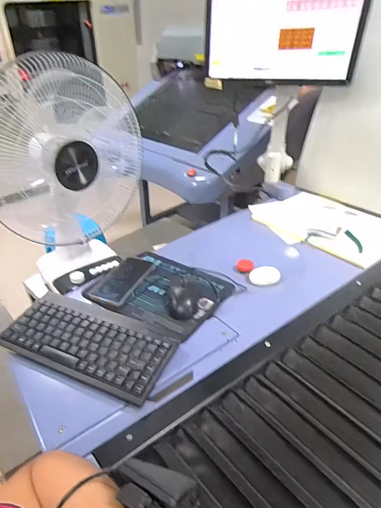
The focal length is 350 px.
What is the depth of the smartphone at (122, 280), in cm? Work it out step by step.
Edges: (97, 304), (146, 260)
Real span across the line of sight ≈ 14.1 cm
Apparent span = √((146 - 97)² + (304 - 260)²) = 66 px
Distance = focal length · real span / apparent span = 350 · 14.1 / 66 = 74.8 cm
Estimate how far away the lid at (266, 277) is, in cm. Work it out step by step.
Edges: (248, 277), (281, 274)
Real span across the line of sight ≈ 7.2 cm
Apparent span = √((281 - 248)² + (277 - 274)²) = 33 px
Distance = focal length · real span / apparent span = 350 · 7.2 / 33 = 76.4 cm
